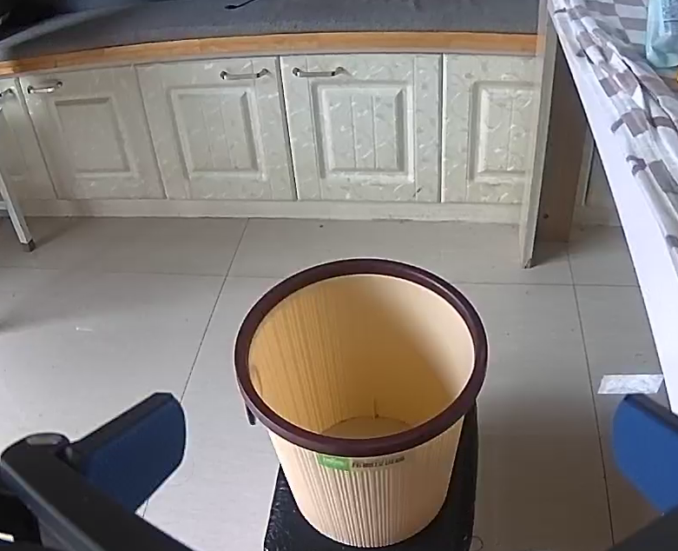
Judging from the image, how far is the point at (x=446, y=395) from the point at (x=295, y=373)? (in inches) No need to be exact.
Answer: 7 in
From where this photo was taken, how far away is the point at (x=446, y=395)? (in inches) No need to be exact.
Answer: 31 in
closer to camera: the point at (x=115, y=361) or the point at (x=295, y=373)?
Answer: the point at (x=295, y=373)
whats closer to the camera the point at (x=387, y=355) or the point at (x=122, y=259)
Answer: the point at (x=387, y=355)
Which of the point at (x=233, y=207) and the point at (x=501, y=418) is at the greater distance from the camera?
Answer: the point at (x=233, y=207)
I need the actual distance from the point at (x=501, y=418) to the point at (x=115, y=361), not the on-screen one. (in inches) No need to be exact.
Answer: 32 in
